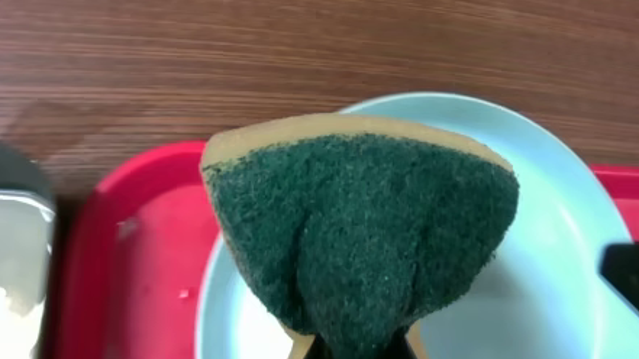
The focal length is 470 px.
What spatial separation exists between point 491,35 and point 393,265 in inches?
9.00

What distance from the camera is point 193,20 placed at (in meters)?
0.231

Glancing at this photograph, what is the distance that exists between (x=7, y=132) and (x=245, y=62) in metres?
0.102

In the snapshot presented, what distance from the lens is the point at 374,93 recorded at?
241mm

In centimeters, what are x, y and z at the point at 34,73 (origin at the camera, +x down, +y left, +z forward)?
(-4.5, 12.0, 21.0)

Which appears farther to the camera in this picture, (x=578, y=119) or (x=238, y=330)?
(x=578, y=119)

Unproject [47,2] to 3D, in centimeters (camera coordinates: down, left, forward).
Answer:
(-7.8, 11.9, 21.9)

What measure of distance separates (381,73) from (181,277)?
0.139 meters

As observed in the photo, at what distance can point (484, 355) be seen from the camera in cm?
20.7

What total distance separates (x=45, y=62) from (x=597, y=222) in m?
0.253

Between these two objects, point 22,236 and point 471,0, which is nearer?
point 22,236

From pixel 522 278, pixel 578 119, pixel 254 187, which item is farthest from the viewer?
pixel 578 119

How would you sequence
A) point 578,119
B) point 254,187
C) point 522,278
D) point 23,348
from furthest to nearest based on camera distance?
point 578,119 > point 522,278 > point 23,348 > point 254,187

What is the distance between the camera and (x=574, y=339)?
0.212 m

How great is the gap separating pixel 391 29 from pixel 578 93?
12.1 centimetres

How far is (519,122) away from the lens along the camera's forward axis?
19.3 cm

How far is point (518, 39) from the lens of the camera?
270 millimetres

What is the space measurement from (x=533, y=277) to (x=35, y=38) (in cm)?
24.8

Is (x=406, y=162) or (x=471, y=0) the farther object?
(x=471, y=0)

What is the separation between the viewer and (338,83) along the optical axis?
9.39 inches

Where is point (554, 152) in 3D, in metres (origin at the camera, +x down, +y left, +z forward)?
(-0.012, -0.103, 0.198)

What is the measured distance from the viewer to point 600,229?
0.202 metres

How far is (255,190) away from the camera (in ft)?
0.252
